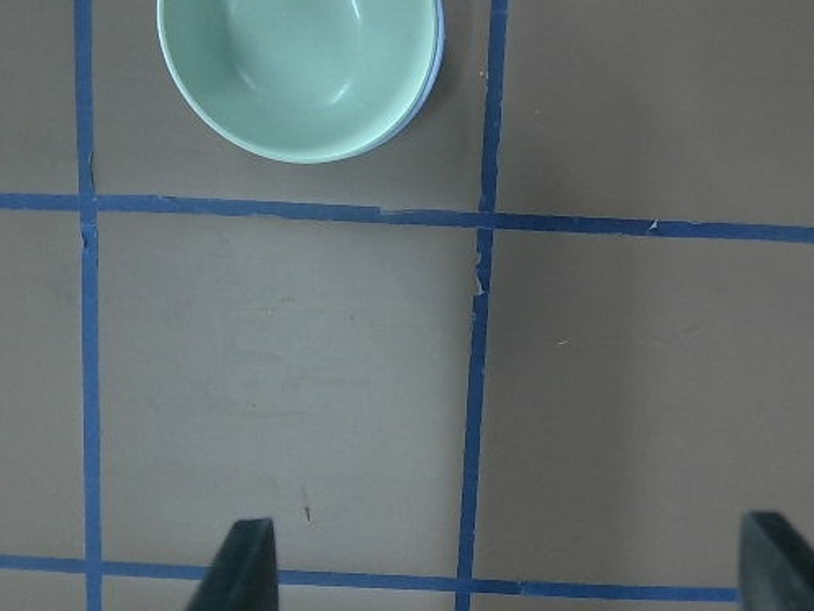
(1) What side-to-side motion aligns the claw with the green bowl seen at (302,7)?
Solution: left: 9.5 cm
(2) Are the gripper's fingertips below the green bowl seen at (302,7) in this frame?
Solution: yes
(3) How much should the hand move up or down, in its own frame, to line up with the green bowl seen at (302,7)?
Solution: up: 16.9 cm
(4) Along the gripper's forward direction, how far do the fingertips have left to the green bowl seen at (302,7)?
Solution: ~29.2 cm
